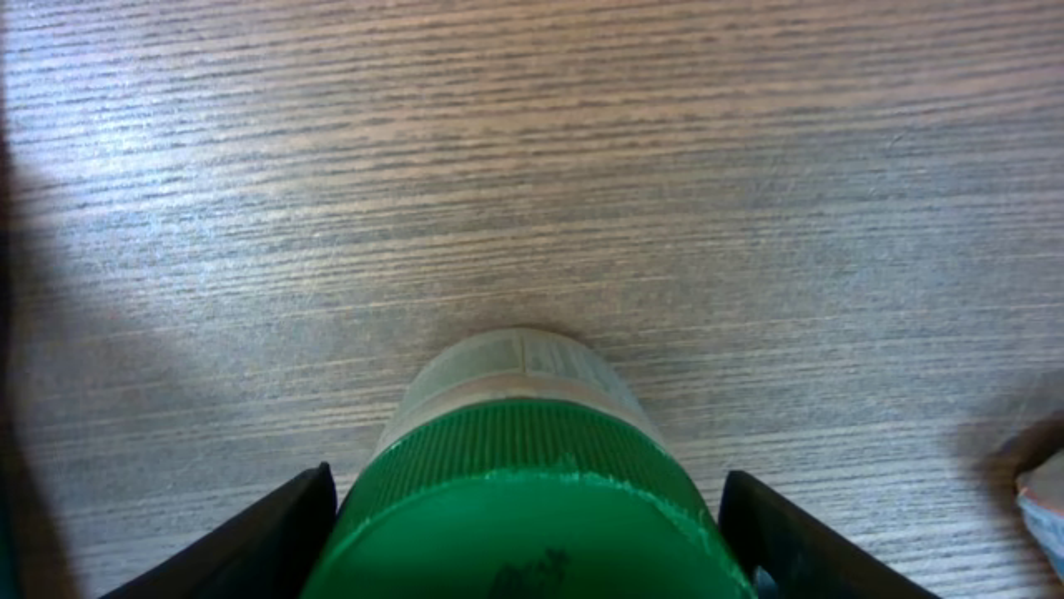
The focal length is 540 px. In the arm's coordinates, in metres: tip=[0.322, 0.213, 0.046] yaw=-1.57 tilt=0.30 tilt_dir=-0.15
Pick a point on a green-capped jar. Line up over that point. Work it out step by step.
Green-capped jar: pixel (524, 483)
Going straight down, the gripper lands at: (517, 395)
Offset right in the image ≈ -0.001 m
Offset up in the image ≈ 0.016 m, ignoring height (the point only appears below the landing spot because of the viewpoint)
Image right, in the arm's axes = (cos(yaw), sin(yaw)) = (cos(-1.57), sin(-1.57)) = (0.001, -1.000)
Image up, in the arm's axes = (-sin(yaw), cos(yaw)) = (1.000, 0.001)
Move = offset right · image right + offset up · image up = -0.001 · (0.001, -1.000) + 0.016 · (1.000, 0.001) = (0.016, 0.001) m
Goal = tip + move = (0.322, 0.213) + (0.016, 0.001) = (0.338, 0.214) m
Length of the move = √(0.016² + 0.001²) = 0.016 m
Lined up before the move (within 0.02 m)? 0.016 < 0.02, so yes
